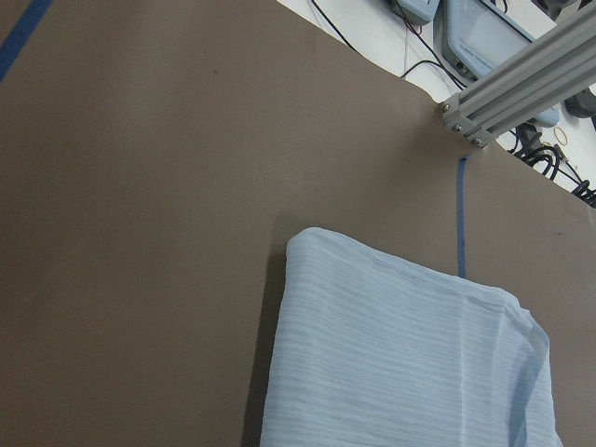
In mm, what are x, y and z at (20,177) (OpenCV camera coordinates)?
(-157, -27, 243)

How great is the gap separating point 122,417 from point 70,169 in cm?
14.5

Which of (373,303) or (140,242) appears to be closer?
(140,242)

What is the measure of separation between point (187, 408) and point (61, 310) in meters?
0.09

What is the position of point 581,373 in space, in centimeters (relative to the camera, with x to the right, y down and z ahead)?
(30.7, 16.0, 46.7)

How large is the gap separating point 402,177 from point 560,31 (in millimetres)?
182

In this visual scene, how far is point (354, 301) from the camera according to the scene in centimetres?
33.8

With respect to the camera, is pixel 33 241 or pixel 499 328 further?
pixel 499 328

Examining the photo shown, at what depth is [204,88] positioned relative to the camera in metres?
0.33

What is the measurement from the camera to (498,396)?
1.262ft

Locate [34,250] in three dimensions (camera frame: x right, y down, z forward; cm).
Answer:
(-14.3, 1.3, 23.5)

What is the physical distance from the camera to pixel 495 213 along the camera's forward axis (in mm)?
482

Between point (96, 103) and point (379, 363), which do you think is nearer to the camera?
point (96, 103)

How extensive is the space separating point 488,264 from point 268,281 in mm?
256

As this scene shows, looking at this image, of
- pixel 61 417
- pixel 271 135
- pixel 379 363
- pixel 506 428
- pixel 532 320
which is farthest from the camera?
pixel 532 320

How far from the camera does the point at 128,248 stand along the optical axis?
262mm

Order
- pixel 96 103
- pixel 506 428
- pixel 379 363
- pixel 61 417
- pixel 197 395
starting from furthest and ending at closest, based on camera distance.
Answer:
pixel 506 428
pixel 379 363
pixel 96 103
pixel 197 395
pixel 61 417

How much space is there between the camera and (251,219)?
1.033 ft

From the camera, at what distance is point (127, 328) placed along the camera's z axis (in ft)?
0.81

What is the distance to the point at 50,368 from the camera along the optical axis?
0.22 m

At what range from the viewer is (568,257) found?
536mm

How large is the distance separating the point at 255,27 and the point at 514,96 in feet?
0.85

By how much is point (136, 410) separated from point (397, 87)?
38.8 centimetres
